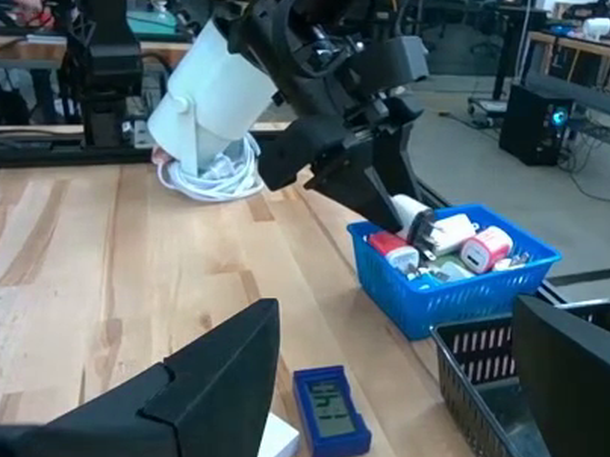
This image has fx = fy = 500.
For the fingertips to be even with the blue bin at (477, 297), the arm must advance 0.247 m.
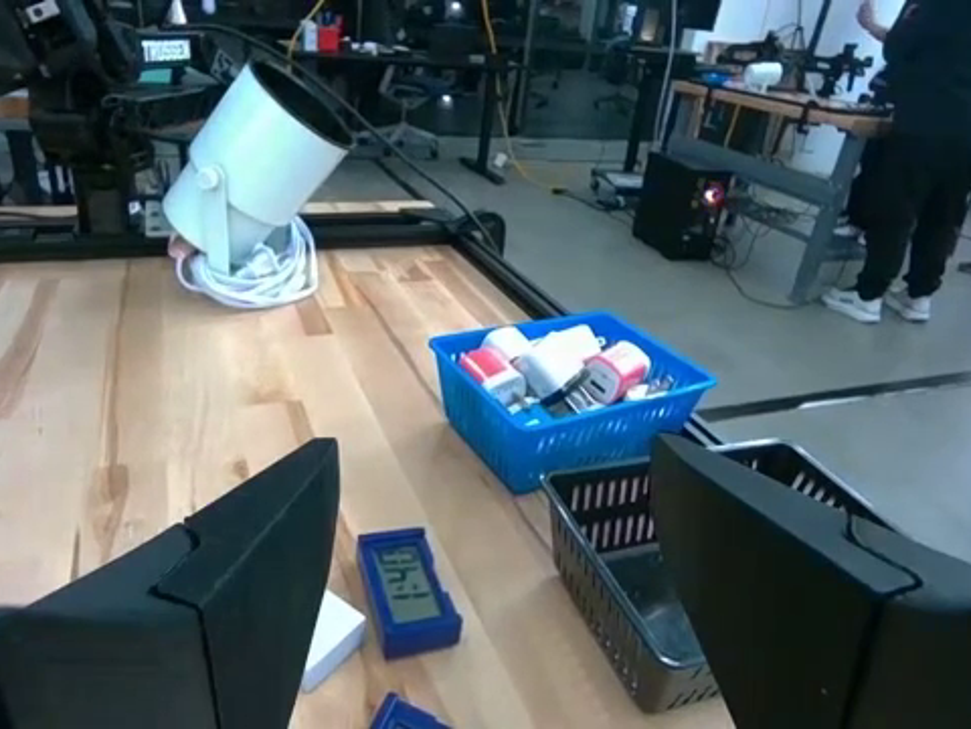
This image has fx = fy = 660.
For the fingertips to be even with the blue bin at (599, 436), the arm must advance 0.248 m.
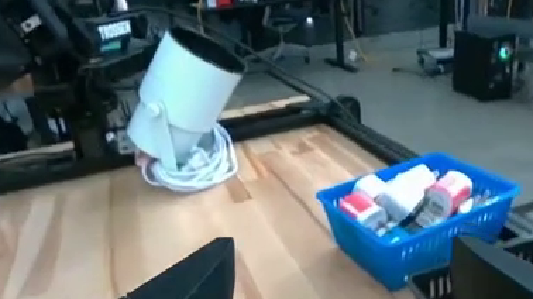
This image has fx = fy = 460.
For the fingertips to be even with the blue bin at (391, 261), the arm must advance 0.219 m.
